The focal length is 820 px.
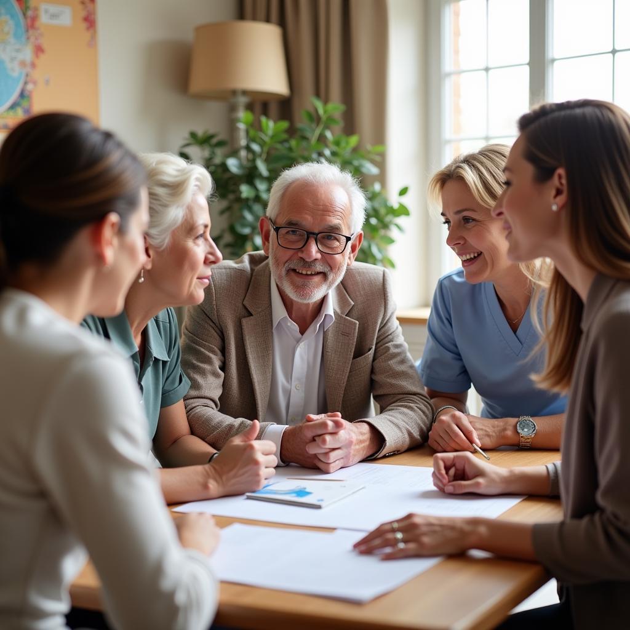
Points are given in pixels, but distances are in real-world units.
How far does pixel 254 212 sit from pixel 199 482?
8.03 ft

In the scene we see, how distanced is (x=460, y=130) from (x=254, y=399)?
8.40 ft

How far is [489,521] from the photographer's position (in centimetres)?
130

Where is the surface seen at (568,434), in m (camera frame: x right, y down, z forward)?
(0.41, 0.19, 1.33)

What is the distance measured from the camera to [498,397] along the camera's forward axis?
2334 mm

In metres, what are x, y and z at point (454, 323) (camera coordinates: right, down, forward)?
(0.40, 0.03, 2.36)

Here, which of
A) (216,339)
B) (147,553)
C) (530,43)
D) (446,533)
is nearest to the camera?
(147,553)

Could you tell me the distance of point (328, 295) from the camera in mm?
2316

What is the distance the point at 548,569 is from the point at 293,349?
1.16m

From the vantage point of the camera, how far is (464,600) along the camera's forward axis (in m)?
1.11

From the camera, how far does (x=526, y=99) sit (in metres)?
4.01

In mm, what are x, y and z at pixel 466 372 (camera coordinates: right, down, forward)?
(439, 167, 2387)

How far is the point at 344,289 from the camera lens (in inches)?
93.7

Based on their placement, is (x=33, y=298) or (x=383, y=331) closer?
(x=33, y=298)

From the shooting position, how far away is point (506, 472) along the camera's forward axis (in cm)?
160

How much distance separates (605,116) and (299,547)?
0.84 m

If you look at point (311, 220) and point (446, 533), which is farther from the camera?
point (311, 220)

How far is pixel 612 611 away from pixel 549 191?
0.67 meters

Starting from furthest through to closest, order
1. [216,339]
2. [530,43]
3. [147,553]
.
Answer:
[530,43]
[216,339]
[147,553]

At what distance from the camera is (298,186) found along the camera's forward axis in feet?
7.51

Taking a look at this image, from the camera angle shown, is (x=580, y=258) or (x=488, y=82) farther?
(x=488, y=82)

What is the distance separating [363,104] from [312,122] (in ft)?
0.92

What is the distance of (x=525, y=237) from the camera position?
54.9 inches
